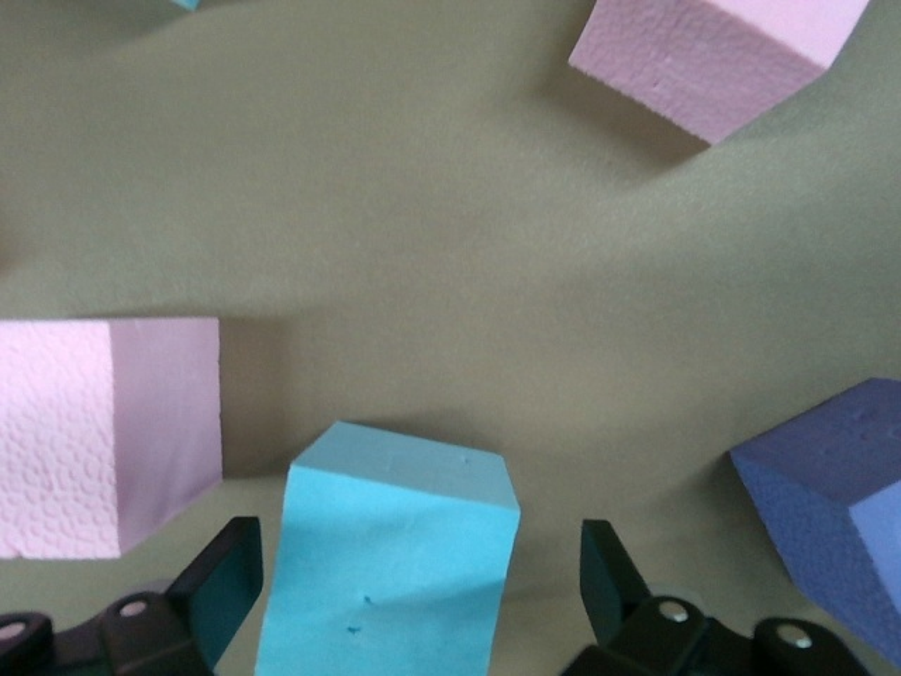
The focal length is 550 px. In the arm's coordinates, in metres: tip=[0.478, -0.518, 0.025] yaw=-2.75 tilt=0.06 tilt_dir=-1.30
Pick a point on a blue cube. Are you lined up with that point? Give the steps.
Blue cube: at (389, 564)
Going straight down, the gripper lands at: (420, 550)
Gap right in the picture ~ -0.006 m
Gap up in the picture ~ 0.009 m, after correcting for the viewing angle (in raw pixels, the point is below the landing spot)
Picture right, in the arm's axes = (cos(yaw), sin(yaw)) = (cos(-2.75), sin(-2.75)) = (-0.924, -0.382)
Picture up, in the arm's axes = (-sin(yaw), cos(yaw)) = (0.382, -0.924)
Move = gap right * picture right + gap up * picture up = -0.006 * (-0.924, -0.382) + 0.009 * (0.382, -0.924) = (0.009, -0.006) m
Goal = tip + move = (0.478, -0.518) + (0.009, -0.006) = (0.487, -0.524) m
Length of the move = sqrt(0.009**2 + (-0.006)**2) = 0.011 m
Lined up (within 0.02 m)? 0.011 < 0.02, so yes
